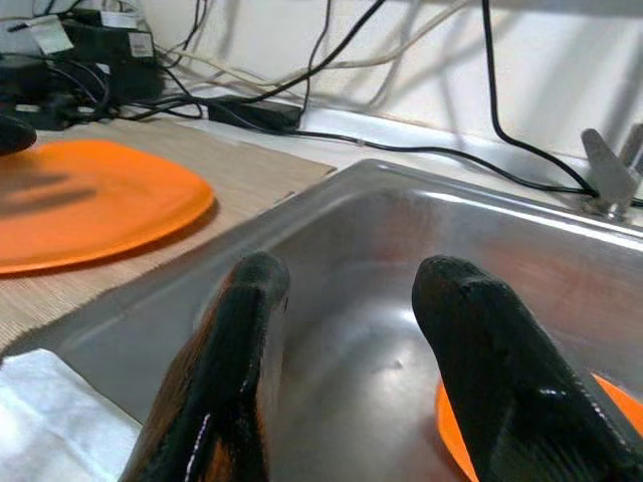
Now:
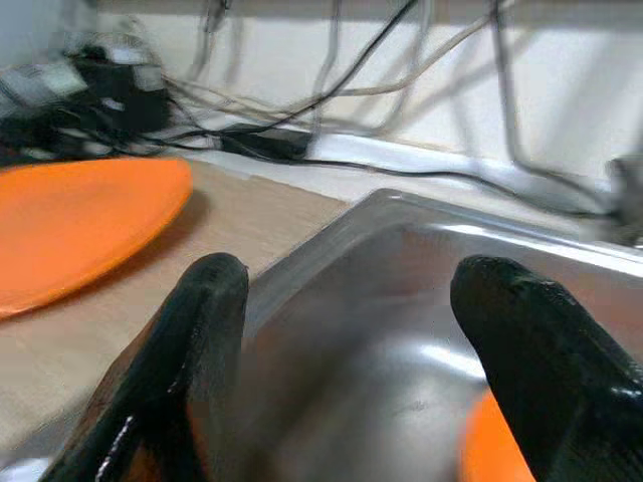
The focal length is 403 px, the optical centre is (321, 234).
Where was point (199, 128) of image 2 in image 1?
[190, 96]
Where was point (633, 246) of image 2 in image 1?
[603, 215]
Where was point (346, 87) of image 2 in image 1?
[335, 60]
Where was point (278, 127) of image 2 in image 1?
[269, 99]
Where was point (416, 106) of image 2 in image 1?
[403, 84]
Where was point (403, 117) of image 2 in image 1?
[390, 95]
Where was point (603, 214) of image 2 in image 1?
[577, 187]
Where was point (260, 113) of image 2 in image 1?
[251, 86]
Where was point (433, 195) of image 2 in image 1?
[418, 167]
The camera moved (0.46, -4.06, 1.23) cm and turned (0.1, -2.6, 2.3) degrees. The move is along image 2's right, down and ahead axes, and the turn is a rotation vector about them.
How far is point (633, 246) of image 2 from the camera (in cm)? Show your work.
In image 1: (603, 215)
Lens distortion: small
Without the rotation = (603, 215) rotated by (-0.1, 2.6, -2.3) degrees = (630, 203)
Shift in y = 203 - 246 = -43 px
Pixels from centre = 203 - 234 = -31 px
Depth = (focal length · move down - pixels from centre · move ahead) / shift = (403 · (-4.06) - (-31) · 1.23) / (-43) = (-1636.18 - (-38.13)) / (-43) = -1598.05 / (-43) = 37.2 cm
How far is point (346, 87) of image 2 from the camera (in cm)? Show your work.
In image 1: (335, 60)
Lens distortion: small
Without the rotation = (335, 60) rotated by (-0.1, 2.6, -2.3) degrees = (346, 60)
Shift in y = 60 - 87 = -27 px
Pixels from centre = 60 - 234 = -174 px
Depth = (focal length · move down - pixels from centre · move ahead) / shift = (403 · (-4.06) - (-174) · 1.23) / (-27) = (-1636.18 - (-214.02)) / (-27) = -1422.16 / (-27) = 52.7 cm
